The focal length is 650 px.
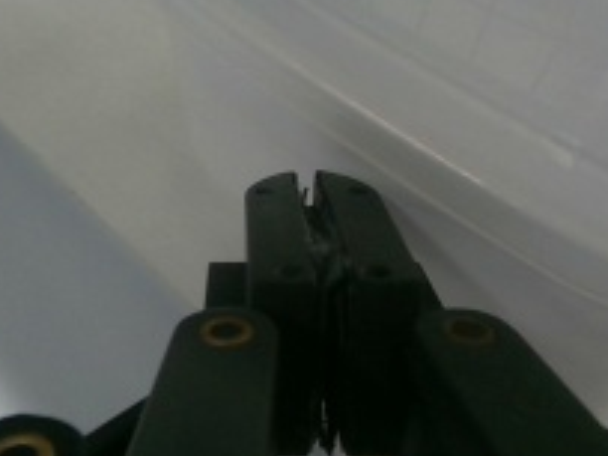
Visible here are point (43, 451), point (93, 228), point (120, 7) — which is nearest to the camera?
point (43, 451)

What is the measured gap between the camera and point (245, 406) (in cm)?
6.0

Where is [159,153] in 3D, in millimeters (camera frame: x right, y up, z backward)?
(-37, 19, -163)

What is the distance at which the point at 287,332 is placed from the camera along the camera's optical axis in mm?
79

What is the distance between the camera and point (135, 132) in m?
0.166

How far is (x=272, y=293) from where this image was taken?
77 millimetres

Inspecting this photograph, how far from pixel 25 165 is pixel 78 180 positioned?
32mm

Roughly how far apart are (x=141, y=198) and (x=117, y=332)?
0.033m

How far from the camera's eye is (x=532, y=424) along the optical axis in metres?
0.059

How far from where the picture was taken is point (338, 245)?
0.086 metres

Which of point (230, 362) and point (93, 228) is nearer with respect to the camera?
point (230, 362)

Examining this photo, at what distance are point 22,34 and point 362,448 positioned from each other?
16.1 cm

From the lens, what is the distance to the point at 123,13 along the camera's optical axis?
190 mm

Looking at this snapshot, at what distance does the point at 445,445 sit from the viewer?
0.068m

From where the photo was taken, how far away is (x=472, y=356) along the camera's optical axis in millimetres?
69

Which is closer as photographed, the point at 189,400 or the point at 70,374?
the point at 189,400

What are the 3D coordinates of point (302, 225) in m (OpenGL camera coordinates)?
(0.000, 0.000, -0.088)

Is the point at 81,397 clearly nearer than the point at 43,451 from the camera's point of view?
No

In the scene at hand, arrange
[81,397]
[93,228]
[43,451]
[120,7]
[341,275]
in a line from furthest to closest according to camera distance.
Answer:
[120,7], [93,228], [81,397], [341,275], [43,451]

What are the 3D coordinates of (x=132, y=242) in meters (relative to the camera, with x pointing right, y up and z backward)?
(-0.040, -0.003, -0.149)

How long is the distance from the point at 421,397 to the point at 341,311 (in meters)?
0.013

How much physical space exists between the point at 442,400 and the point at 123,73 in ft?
0.467
